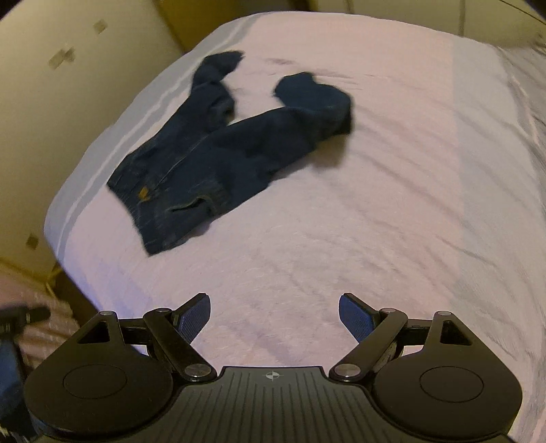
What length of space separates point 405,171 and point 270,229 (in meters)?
0.257

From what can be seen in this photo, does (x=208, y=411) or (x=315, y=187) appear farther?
(x=315, y=187)

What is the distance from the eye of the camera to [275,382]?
0.179 feet

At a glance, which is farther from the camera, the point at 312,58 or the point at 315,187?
the point at 312,58

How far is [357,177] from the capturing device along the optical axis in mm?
416

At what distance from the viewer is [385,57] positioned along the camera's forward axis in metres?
0.544

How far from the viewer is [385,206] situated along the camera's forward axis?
1.248ft

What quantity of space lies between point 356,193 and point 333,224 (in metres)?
0.069

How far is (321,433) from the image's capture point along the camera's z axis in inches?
1.47

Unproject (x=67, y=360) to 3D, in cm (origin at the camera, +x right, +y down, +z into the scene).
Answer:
(-5.7, 3.6, 4.8)

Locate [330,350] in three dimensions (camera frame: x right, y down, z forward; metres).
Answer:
(0.080, 0.155, 0.301)

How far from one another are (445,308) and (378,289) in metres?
0.106

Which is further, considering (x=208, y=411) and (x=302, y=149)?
(x=302, y=149)

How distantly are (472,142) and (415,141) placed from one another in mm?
128

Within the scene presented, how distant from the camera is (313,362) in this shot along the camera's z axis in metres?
0.301

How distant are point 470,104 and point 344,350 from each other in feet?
1.908

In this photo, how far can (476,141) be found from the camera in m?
0.360

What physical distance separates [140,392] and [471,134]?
0.591 metres

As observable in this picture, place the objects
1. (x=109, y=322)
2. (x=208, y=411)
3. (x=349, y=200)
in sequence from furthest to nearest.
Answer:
(x=349, y=200)
(x=109, y=322)
(x=208, y=411)

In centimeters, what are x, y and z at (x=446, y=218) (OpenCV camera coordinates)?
(27.8, -1.9, 33.3)

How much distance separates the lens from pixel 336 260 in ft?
1.187

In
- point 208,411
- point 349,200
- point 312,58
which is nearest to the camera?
point 208,411

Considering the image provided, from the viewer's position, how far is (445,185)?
13.98 inches
